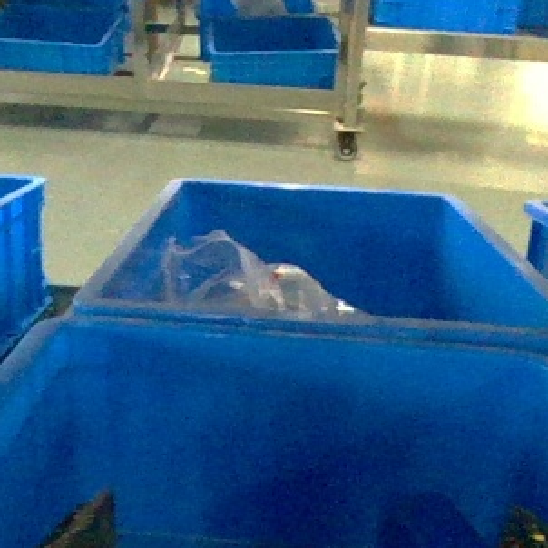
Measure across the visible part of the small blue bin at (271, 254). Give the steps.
True span ≈ 35.4 cm
Opposite edges: (122, 241), (543, 279)
Span in the image = √((543 - 122)² + (279 - 241)²) = 423 px
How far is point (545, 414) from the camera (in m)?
0.43
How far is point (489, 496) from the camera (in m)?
0.48
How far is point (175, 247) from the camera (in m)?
0.75
